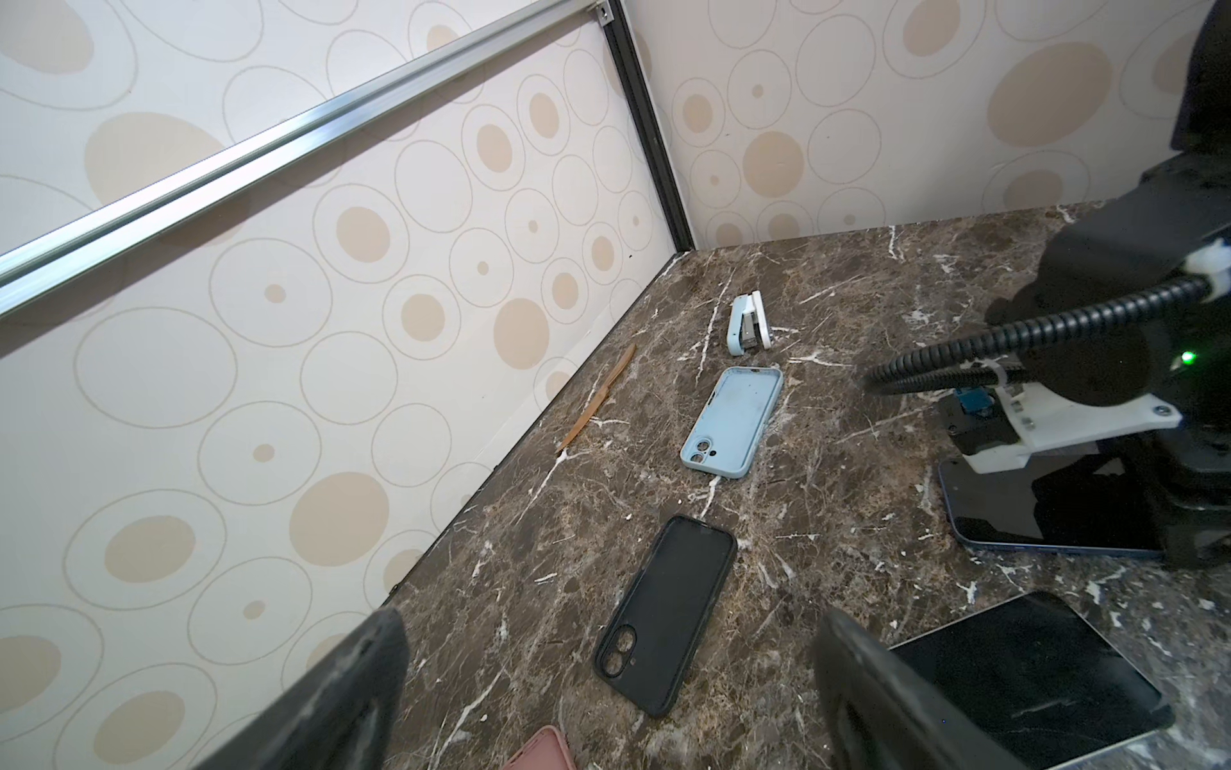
In this photo, which way must the black phone case @ (673, 591) travel vertically to reach the light blue phone case @ (720, 447): up or down?
up

Is the 0.1 m opening of the gripper wide enough for the black phone case @ (673, 591)? (yes/no)
yes

So the gripper opens to 0.031 m. Is the light blue phone case @ (720, 447) too wide for it? (yes/no)
yes

